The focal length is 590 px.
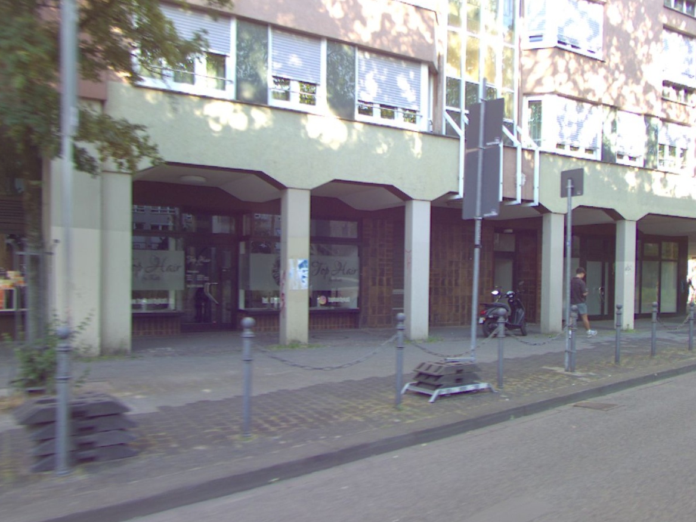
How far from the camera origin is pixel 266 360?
9653 millimetres

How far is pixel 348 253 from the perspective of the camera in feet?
52.9

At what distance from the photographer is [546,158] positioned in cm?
1572

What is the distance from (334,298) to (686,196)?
11815mm

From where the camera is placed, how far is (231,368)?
886 centimetres

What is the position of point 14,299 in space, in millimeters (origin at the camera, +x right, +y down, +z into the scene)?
(-6732, 754, 11611)

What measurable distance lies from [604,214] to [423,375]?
42.1 feet

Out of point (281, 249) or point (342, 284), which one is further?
point (342, 284)

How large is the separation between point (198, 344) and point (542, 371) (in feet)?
20.7

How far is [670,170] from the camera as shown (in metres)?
18.6

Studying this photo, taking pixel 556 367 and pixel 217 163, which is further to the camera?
pixel 217 163

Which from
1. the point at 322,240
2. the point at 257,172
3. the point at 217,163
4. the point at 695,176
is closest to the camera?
the point at 217,163

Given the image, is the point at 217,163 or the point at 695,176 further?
the point at 695,176

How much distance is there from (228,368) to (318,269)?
6376mm

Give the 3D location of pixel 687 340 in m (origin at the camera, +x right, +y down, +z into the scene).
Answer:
(8.07, 1.84, 14.47)

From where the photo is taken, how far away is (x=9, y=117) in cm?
536

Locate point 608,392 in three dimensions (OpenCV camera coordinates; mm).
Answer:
(3666, 1792, 8472)

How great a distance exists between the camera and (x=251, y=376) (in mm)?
8066

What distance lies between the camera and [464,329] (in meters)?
15.8

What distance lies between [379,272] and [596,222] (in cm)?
945

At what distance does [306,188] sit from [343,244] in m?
2.67

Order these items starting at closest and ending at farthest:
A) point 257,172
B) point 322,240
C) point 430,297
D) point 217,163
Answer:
point 217,163 → point 257,172 → point 322,240 → point 430,297

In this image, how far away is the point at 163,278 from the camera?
12.9 metres
